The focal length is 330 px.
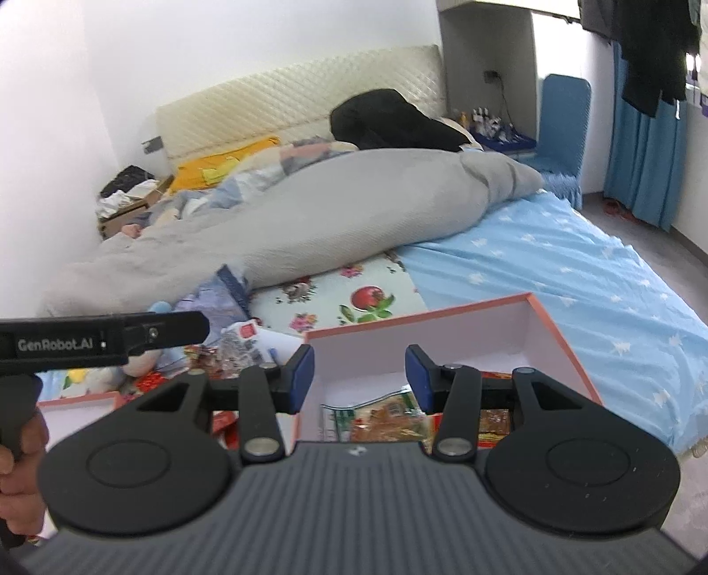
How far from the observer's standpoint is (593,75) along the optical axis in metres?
1.37

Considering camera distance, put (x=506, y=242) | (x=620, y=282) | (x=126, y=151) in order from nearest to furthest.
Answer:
(x=620, y=282) → (x=506, y=242) → (x=126, y=151)

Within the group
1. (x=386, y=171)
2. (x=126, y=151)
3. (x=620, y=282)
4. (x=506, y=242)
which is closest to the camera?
(x=620, y=282)

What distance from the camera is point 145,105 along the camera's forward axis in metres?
1.62

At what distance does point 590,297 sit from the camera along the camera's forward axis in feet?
1.74

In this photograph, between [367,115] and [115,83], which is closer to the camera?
[367,115]

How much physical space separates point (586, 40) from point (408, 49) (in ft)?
3.77

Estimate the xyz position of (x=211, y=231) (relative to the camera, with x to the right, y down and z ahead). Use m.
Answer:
(-0.430, -0.120, 0.876)

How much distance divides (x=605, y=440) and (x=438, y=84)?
214.8cm

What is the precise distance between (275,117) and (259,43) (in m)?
0.51

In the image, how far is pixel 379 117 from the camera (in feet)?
3.70

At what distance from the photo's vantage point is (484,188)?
0.83m

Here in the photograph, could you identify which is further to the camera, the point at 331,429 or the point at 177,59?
the point at 177,59

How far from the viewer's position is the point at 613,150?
1.65 metres

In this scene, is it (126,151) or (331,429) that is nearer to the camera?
(331,429)

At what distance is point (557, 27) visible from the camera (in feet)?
3.92

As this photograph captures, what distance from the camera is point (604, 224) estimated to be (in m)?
1.68

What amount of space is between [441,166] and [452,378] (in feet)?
2.80

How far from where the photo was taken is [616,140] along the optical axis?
1602mm

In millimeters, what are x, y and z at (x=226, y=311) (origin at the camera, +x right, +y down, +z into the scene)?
(-255, 74, 589)

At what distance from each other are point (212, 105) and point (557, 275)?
6.420ft

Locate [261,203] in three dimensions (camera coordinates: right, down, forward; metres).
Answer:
(-0.299, -0.211, 0.954)

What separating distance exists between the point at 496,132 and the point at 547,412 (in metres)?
2.13
